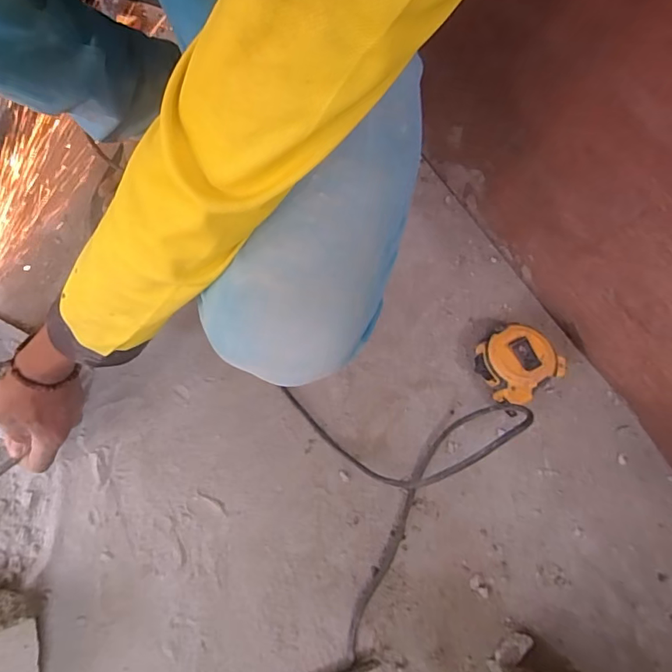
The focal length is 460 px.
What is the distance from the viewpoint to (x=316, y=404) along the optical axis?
0.525m

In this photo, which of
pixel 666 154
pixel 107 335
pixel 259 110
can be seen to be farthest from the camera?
pixel 666 154

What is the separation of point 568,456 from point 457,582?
0.575 ft

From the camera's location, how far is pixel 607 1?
0.426 m

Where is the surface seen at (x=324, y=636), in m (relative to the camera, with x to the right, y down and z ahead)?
(-0.017, 0.278, 0.472)

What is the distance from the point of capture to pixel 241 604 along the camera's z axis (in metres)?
0.468

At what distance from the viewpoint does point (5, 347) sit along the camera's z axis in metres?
0.458

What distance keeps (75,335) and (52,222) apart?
0.305 m

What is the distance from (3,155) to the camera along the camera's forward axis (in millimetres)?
482

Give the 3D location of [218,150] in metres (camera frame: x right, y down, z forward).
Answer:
(-0.056, -0.088, 0.201)

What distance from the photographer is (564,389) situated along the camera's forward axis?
56.7 centimetres

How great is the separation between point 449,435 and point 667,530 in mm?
233

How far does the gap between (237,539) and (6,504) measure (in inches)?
9.48

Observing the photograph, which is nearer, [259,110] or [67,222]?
[259,110]

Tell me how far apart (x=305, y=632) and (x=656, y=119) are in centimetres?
56.2

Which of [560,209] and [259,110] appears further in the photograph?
[560,209]

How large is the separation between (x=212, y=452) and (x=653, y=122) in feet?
1.711

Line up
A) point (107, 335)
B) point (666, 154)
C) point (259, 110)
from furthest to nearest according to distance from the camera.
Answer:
point (666, 154), point (107, 335), point (259, 110)

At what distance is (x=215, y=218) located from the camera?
0.217 metres

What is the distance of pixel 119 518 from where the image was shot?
469mm

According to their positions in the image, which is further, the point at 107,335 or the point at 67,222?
the point at 67,222

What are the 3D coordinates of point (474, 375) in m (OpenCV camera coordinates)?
(0.153, 0.040, 0.564)

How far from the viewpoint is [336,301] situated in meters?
0.269
